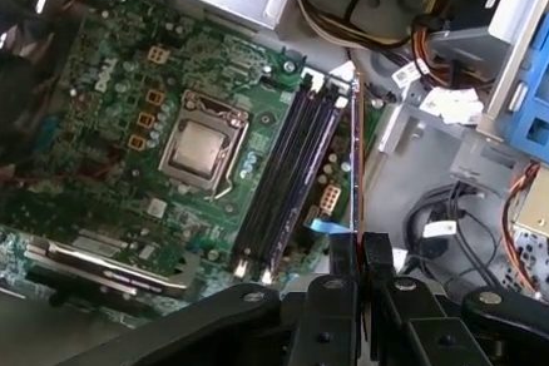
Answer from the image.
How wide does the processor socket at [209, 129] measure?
4.9 cm
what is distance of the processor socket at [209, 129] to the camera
36.9 cm
